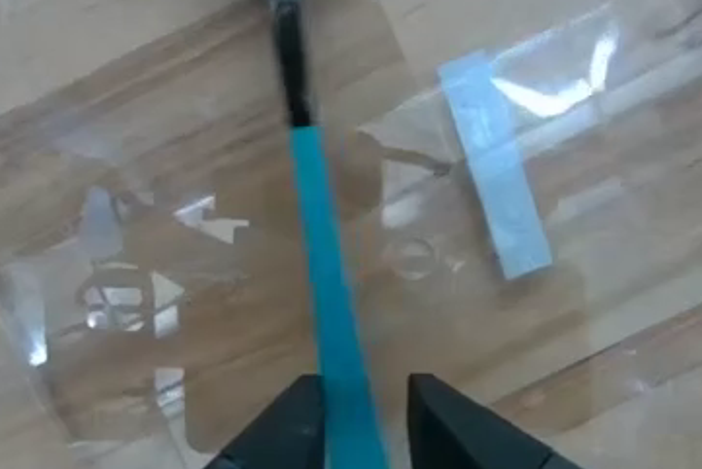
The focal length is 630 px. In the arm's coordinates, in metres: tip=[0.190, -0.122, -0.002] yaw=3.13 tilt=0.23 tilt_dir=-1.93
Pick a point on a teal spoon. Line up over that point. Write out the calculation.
Teal spoon: at (329, 290)
Where the gripper would land: (367, 397)
Error right in the picture ≈ -0.006 m
Error up in the picture ≈ 0.019 m
Picture right, in the arm's axes = (cos(yaw), sin(yaw)) = (cos(3.13), sin(3.13)) = (-1.000, 0.012)
Picture up, in the arm's axes = (-sin(yaw), cos(yaw)) = (-0.012, -1.000)
Move = error right × picture right + error up × picture up = -0.006 × (-1.000, 0.012) + 0.019 × (-0.012, -1.000) = (0.006, -0.019) m
New position = tip + move = (0.190, -0.122) + (0.006, -0.019) = (0.196, -0.141) m
Length of the move = √(0.006² + (-0.019)²) = 0.01992 m
Lined up already (within 0.02 m)? 0.01992 < 0.02, so yes
